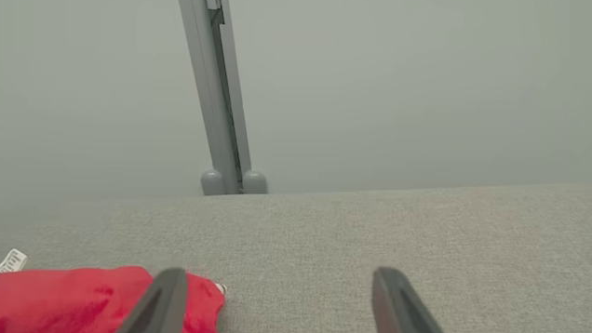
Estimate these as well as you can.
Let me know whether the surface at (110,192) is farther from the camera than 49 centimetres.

yes

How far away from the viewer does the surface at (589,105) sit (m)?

0.695

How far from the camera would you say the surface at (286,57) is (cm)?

70.2

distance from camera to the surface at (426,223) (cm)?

38.6

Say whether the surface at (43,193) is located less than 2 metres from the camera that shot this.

yes

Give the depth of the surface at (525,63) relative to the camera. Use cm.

67.8

